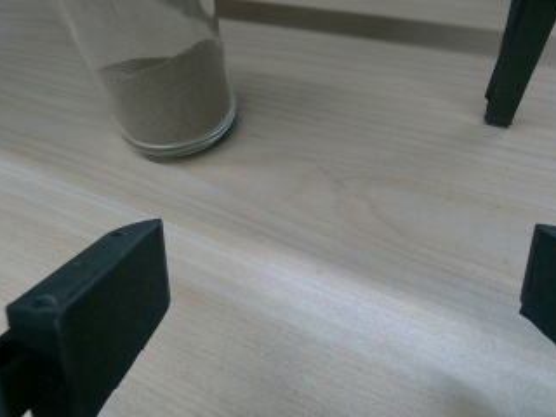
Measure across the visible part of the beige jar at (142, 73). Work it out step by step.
True span ≈ 7.8 cm
Edges: (98, 83), (223, 55)
Span in the image = √((223 − 98)² + (83 − 55)²) = 128 px
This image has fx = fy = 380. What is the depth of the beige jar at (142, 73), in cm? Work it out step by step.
Distance from the camera = focal length × true span ÷ span in the image = 380 × 7.8 ÷ 128 = 23.2 cm
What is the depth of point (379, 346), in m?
0.170
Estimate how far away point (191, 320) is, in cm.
18.3
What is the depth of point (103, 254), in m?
0.073
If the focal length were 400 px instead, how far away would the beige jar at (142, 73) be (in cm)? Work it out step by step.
Distance from the camera = focal length × true span ÷ span in the image = 400 × 7.8 ÷ 128 = 24.4 cm
